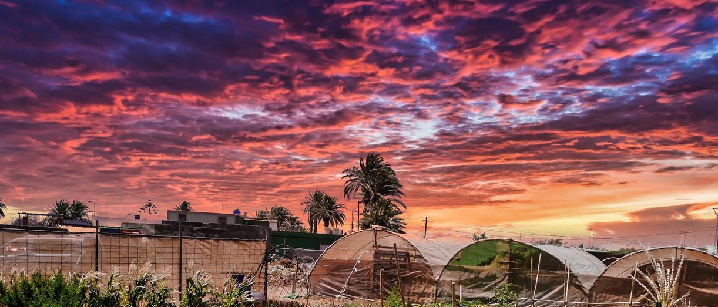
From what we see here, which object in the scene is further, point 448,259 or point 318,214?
point 318,214

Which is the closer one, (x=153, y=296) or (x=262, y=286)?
(x=153, y=296)

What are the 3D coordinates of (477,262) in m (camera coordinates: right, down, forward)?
(4.20, 3.85, 19.91)

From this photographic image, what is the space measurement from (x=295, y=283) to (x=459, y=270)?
7.61m

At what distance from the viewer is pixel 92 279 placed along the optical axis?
965 centimetres

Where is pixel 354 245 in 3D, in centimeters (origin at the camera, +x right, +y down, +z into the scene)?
(-19, 362, 2223)

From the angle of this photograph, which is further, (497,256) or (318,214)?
(318,214)

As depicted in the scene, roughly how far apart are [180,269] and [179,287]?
69cm

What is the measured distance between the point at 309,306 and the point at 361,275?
22.0ft

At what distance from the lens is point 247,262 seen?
55.4 feet

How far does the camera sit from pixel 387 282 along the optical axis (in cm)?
2101

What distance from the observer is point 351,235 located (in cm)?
2211

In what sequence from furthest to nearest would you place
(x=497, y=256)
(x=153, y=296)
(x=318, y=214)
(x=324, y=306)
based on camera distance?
(x=318, y=214) > (x=497, y=256) > (x=324, y=306) > (x=153, y=296)

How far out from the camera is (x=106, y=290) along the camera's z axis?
9474mm

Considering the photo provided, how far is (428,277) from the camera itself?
20.5 metres

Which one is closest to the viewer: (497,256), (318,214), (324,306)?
(324,306)

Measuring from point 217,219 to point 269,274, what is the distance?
20.7 m

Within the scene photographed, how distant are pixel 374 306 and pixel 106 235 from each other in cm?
725

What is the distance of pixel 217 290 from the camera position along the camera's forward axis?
9.78m

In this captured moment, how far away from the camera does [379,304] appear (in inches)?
644

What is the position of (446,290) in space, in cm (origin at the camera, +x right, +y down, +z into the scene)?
(311, 485, 1988)

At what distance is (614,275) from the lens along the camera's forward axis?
17310mm

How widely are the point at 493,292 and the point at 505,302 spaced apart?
618cm
